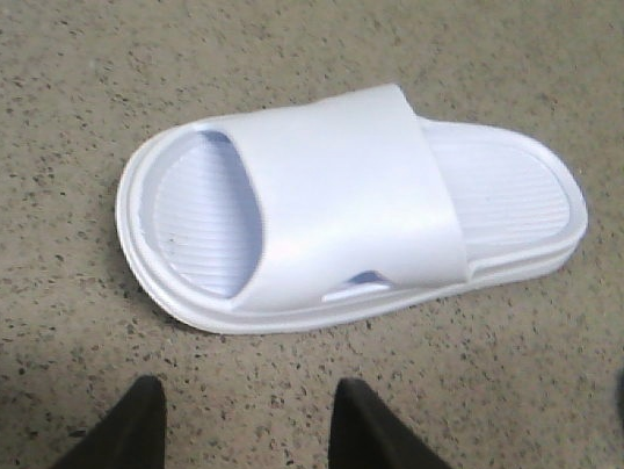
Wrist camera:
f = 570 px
For a straight-on approach to the outer slipper at <347, 208>, shift the end effector 1.4 in to the right and 0.5 in up.
The outer slipper at <347, 208> sits 8.4 in from the camera.
